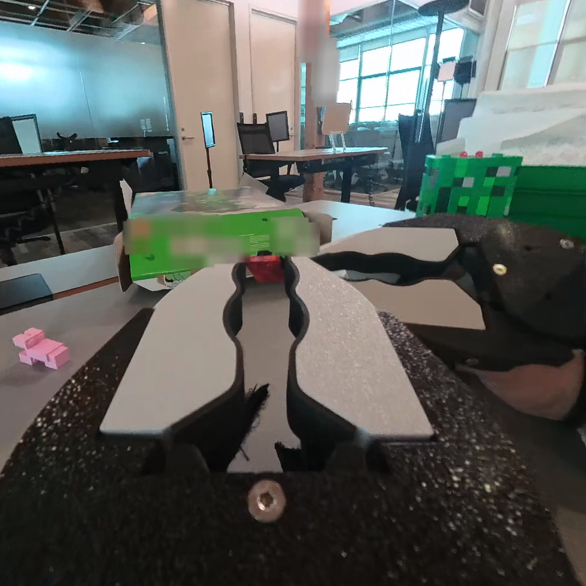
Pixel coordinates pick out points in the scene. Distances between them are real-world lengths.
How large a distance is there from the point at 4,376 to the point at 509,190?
435 mm

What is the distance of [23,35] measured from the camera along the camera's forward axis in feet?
8.099

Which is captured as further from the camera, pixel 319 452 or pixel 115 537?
pixel 319 452

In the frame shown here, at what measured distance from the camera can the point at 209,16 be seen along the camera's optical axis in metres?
3.561

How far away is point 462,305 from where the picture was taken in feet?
0.537

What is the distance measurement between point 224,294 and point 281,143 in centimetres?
533.1

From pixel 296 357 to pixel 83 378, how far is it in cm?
5.0

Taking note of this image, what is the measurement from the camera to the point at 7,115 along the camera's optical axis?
8.409ft

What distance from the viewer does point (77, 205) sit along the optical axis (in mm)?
3405

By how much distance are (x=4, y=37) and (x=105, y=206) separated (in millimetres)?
1653

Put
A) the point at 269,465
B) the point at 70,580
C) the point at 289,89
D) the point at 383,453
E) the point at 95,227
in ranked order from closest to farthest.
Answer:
the point at 70,580
the point at 383,453
the point at 269,465
the point at 95,227
the point at 289,89

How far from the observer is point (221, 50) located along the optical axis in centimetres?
379.7

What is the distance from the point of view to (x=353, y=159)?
9.255 ft

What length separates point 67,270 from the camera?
1.386ft

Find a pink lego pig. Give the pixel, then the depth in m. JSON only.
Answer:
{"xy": [41, 349], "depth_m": 0.238}

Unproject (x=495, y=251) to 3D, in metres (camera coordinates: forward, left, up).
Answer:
(0.179, -0.105, 0.023)

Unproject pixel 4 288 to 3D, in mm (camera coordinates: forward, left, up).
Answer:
(372, 369, 8)

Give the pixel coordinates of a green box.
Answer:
(211, 223)

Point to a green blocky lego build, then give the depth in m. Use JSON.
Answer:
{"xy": [471, 186], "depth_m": 0.284}

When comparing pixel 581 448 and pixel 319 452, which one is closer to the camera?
pixel 319 452
